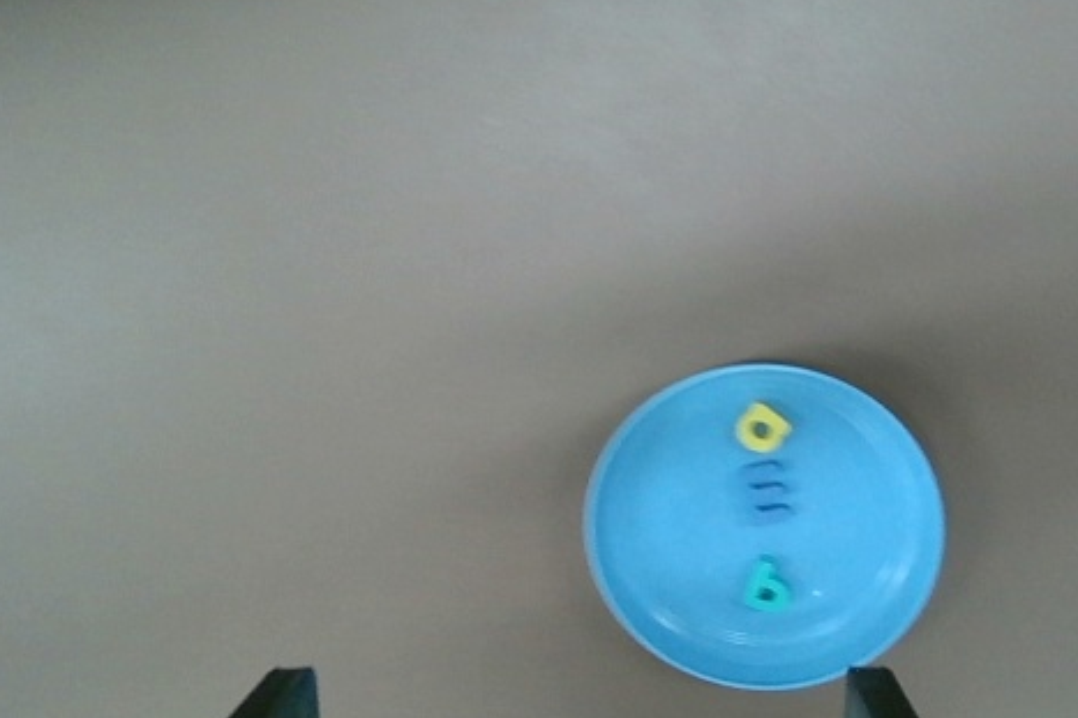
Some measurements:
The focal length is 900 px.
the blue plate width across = 0.197 m
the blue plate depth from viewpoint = 0.513 m
